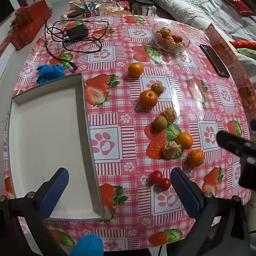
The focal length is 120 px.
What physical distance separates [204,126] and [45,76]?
1.419 feet

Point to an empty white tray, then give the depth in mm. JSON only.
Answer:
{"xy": [82, 117], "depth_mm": 238}

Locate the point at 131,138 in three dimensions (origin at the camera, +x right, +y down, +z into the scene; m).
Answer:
(0.007, 0.020, 0.237)

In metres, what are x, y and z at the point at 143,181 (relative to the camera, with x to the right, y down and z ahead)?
(0.032, 0.102, 0.217)

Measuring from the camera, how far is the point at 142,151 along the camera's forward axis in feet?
0.760

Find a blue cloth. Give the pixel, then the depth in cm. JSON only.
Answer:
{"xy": [50, 71], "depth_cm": 23.3}

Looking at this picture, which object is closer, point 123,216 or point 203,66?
point 123,216

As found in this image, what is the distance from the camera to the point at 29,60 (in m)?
0.259

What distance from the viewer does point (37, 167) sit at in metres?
0.202

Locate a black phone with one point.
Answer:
(214, 60)

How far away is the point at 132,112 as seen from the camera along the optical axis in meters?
0.251

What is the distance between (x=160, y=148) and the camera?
0.236m

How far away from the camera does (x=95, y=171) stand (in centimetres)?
20.7

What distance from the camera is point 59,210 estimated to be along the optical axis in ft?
0.602

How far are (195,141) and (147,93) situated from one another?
0.152 m

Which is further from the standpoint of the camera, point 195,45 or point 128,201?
point 195,45

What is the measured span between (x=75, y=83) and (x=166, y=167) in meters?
0.267

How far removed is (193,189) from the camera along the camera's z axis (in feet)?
0.230

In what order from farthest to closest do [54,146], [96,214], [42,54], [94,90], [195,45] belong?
[195,45], [42,54], [94,90], [54,146], [96,214]

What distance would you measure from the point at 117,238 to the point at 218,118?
1.260ft
